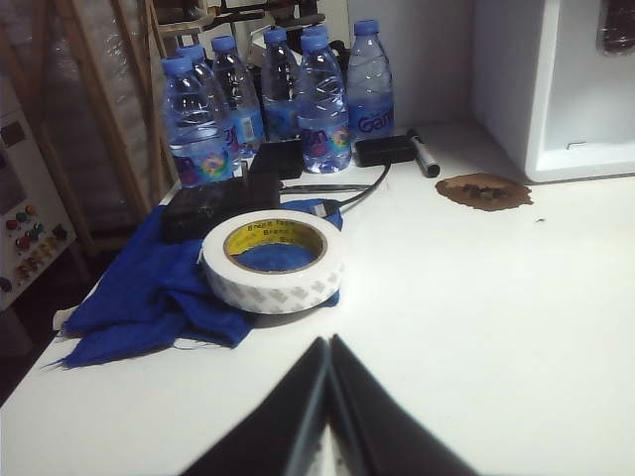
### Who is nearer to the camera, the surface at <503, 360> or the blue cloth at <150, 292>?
The surface at <503, 360>.

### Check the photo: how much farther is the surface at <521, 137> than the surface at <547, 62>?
3 inches.

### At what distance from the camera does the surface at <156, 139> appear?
78 inches.

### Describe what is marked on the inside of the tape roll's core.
Dark printed lettering on yellow

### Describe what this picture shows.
A white table holds a roll of tape on a blue cloth, several plastic water bottles, a marker and some dark items, with a dark gripper at the bottom edge.

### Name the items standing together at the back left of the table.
They are plastic water bottles.

